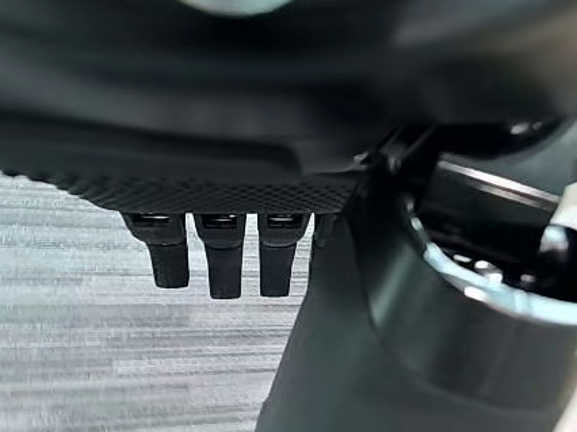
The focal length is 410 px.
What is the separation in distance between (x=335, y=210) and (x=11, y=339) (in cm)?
66.1

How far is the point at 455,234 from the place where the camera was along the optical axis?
0.247ft

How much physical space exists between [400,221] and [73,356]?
2.136 ft

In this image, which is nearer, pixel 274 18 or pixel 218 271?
pixel 274 18

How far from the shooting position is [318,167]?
71 mm

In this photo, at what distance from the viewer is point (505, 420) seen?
0.067 meters

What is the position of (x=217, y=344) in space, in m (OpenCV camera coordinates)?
(-0.117, 0.212, 0.652)

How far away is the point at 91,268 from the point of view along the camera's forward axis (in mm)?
643

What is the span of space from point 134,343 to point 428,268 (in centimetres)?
63.9

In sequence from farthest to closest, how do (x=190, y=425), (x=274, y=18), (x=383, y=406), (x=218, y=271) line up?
(x=190, y=425) → (x=218, y=271) → (x=383, y=406) → (x=274, y=18)

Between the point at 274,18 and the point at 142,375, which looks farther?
the point at 142,375

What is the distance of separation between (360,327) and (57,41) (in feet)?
0.205

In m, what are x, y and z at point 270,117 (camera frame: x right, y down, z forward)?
(-0.003, -0.013, 0.057)

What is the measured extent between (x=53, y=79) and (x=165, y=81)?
1.3 centimetres

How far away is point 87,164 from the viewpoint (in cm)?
6.2

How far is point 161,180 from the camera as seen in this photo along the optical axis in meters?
0.072

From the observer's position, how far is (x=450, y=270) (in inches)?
2.65

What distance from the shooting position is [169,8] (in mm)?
48

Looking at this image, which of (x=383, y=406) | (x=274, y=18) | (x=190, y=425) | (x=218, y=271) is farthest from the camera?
(x=190, y=425)

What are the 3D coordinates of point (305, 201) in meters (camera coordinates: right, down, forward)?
(0.004, -0.003, 0.091)

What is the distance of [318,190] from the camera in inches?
3.39

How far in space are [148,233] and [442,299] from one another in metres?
0.090

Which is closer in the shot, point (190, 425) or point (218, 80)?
point (218, 80)
